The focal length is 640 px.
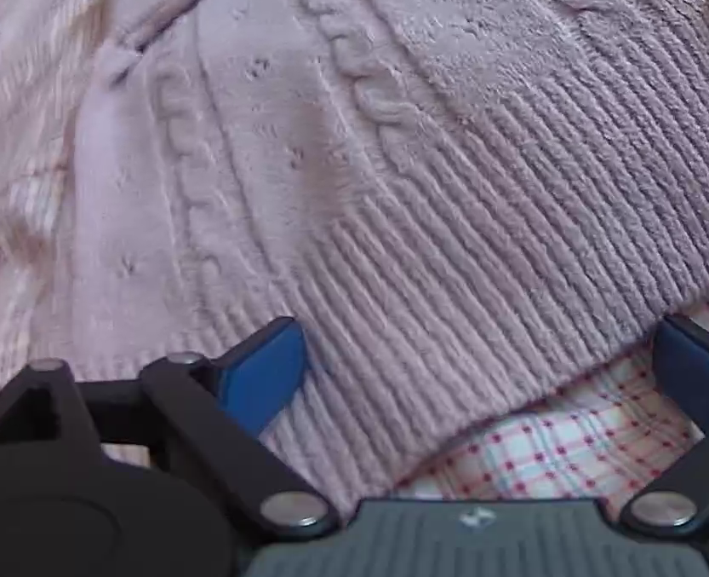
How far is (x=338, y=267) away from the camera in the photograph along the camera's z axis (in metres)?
0.174

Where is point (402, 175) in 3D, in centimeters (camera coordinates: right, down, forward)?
(1.3, -3.1, 17.4)

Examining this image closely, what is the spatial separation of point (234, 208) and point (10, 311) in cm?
10.7

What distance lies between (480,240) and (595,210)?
0.030m

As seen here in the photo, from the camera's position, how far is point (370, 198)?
0.579 ft

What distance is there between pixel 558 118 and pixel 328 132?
72 millimetres

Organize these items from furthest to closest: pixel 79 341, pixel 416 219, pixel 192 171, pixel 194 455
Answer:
pixel 192 171 > pixel 79 341 > pixel 416 219 > pixel 194 455

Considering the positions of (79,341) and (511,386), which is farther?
(79,341)

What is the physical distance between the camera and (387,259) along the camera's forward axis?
169 millimetres

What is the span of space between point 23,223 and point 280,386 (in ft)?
0.584

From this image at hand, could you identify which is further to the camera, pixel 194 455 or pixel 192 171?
pixel 192 171

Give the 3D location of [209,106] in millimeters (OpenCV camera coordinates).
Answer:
(-57, -67, 233)

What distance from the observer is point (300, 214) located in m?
0.186

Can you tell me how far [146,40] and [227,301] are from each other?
0.195 meters

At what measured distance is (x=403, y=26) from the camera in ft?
0.650

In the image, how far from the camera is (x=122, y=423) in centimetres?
10.3

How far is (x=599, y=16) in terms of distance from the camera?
0.539ft

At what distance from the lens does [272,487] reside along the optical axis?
2.94 inches

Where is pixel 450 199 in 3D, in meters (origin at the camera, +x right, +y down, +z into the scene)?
(0.026, -0.024, 0.167)

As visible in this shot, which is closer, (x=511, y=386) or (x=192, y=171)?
(x=511, y=386)

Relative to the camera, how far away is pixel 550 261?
15.0cm

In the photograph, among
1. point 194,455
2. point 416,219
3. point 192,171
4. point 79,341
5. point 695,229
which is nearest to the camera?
point 194,455

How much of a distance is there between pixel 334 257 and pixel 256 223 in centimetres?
3.2
